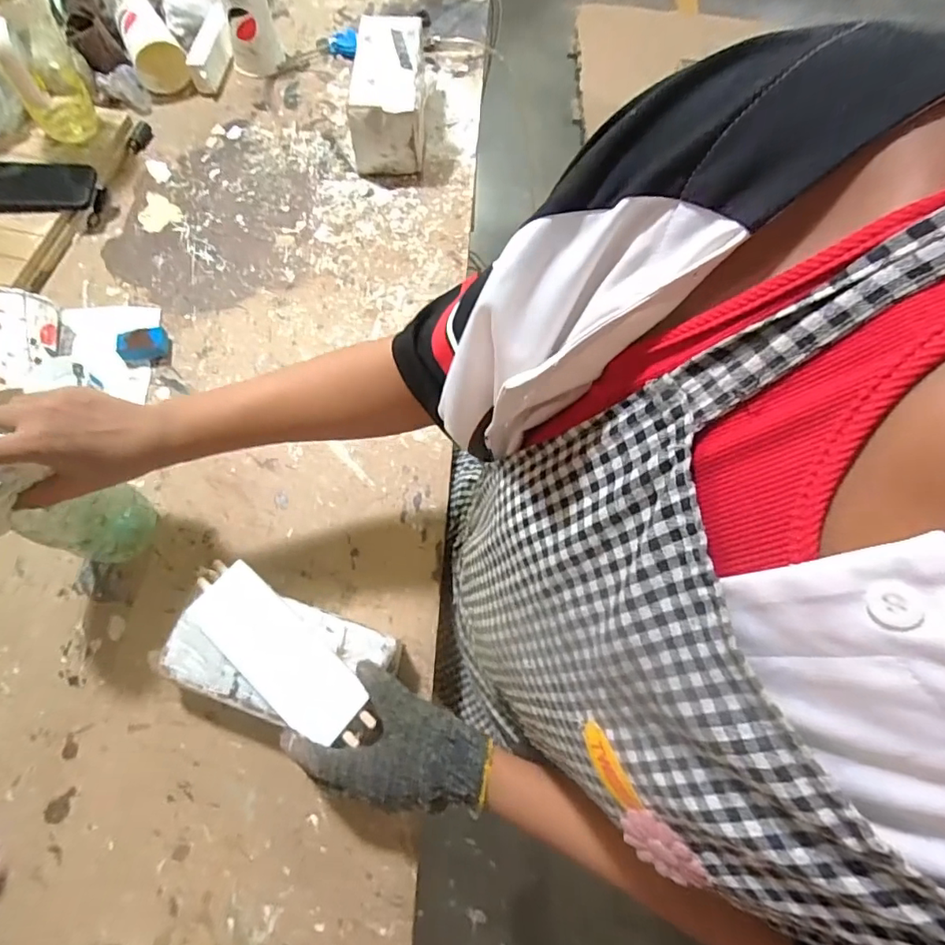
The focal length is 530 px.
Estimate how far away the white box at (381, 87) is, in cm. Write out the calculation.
Endpoints: (386, 16), (386, 177)
Actual size ≈ 24.7 cm
Size in pixels = 177 − 16 = 161 px
Depth = focal length × actual size / size in pixels = 530 × 24.7 / 161 = 81.3 cm
